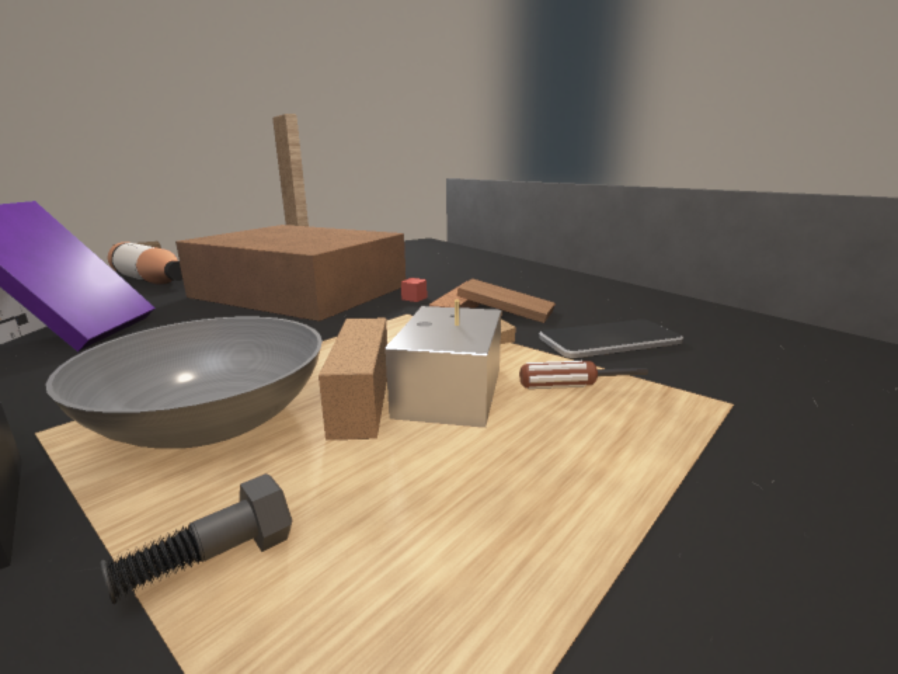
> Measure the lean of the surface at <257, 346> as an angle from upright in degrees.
34
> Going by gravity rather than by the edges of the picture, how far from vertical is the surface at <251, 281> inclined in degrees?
0
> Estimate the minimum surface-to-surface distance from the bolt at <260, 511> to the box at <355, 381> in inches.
3
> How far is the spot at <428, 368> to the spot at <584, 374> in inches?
6
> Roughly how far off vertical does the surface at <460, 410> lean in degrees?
0
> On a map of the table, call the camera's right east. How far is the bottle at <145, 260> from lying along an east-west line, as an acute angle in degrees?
36
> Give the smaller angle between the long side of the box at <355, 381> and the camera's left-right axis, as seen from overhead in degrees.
87
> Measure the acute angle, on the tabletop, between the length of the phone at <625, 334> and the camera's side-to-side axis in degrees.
17
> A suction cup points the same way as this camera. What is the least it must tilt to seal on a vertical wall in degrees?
20
